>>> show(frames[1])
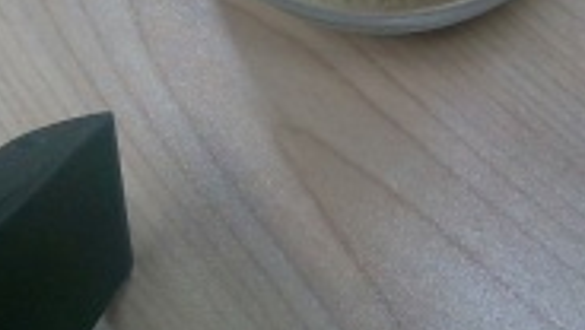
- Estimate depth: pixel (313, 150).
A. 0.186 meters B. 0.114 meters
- B
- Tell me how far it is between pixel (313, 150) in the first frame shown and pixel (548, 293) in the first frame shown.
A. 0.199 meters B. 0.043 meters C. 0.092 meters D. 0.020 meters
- B
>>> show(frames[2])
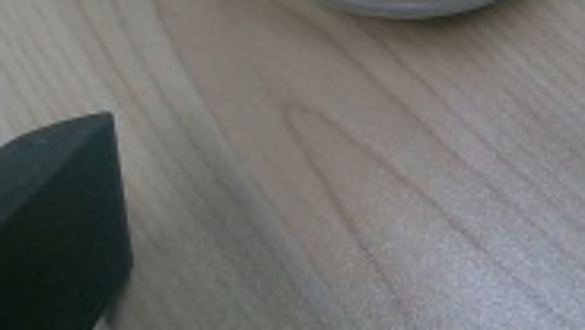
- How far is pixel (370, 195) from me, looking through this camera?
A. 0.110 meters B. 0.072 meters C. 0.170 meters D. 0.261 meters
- A
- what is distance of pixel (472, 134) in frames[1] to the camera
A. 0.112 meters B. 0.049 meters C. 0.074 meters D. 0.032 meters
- A
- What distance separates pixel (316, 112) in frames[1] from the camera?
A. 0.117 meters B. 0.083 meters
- A
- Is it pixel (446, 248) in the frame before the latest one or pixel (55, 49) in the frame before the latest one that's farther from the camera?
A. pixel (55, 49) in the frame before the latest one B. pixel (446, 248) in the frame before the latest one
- A
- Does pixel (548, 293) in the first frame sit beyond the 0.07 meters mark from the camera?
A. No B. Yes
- B
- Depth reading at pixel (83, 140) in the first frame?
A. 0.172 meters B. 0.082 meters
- B
